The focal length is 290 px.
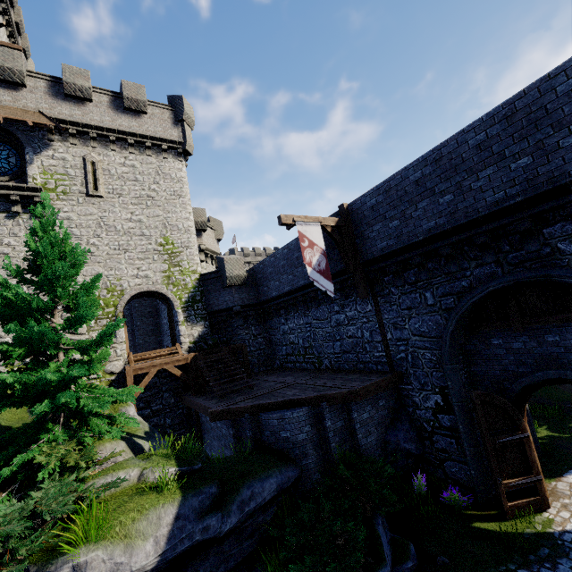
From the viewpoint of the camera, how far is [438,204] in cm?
881

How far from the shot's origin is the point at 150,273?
56.6 feet

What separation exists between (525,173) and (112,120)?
21.2 m

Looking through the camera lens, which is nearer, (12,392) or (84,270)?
(12,392)

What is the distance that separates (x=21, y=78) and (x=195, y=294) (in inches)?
579

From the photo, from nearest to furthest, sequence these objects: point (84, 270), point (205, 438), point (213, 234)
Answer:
point (205, 438) → point (84, 270) → point (213, 234)

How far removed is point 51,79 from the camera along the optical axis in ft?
53.7

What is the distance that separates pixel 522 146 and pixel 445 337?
5.58 m

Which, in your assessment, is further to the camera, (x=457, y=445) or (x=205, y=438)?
(x=205, y=438)

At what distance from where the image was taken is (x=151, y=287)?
17.0 metres

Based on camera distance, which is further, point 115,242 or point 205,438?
point 115,242

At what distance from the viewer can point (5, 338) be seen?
1293 centimetres

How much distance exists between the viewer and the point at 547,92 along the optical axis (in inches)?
258

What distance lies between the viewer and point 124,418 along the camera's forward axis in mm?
8289

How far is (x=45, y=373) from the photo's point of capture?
21.9 ft

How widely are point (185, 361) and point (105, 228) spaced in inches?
360

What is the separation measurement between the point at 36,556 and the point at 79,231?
14895mm

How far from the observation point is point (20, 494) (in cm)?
668

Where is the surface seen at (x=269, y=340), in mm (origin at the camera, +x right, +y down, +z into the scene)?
(-1125, 3678, 19453)

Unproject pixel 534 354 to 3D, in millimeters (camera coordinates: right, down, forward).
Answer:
(7202, 1985, 8305)

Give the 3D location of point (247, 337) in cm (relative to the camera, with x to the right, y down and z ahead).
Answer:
(-255, 337, 1875)

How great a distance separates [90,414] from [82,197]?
13.8m

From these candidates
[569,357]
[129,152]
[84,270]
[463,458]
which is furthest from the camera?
[129,152]
